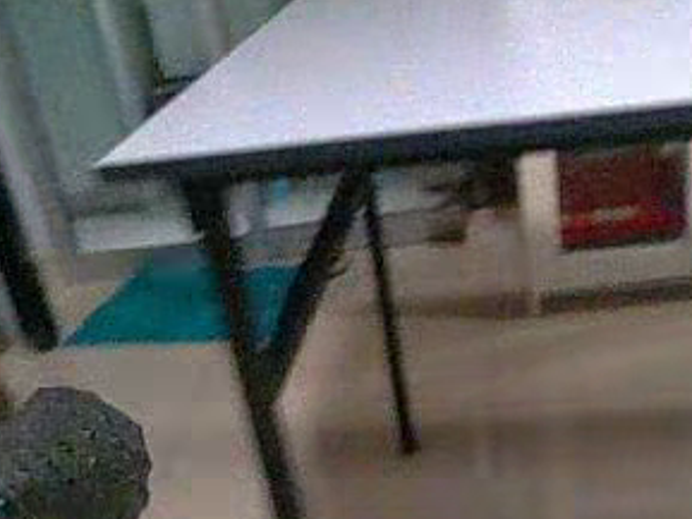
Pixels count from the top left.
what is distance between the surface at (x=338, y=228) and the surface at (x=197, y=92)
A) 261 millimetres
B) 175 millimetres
B) 175 millimetres
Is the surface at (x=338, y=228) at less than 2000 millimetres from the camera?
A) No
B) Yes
B) Yes
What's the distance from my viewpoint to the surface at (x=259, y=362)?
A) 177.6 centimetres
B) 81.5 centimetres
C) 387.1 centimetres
B) 81.5 centimetres
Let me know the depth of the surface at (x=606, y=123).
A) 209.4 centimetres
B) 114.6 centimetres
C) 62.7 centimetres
C) 62.7 centimetres
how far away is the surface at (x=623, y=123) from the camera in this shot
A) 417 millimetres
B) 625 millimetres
B) 625 millimetres
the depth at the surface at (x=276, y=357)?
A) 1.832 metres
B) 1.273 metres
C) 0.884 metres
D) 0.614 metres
C) 0.884 metres
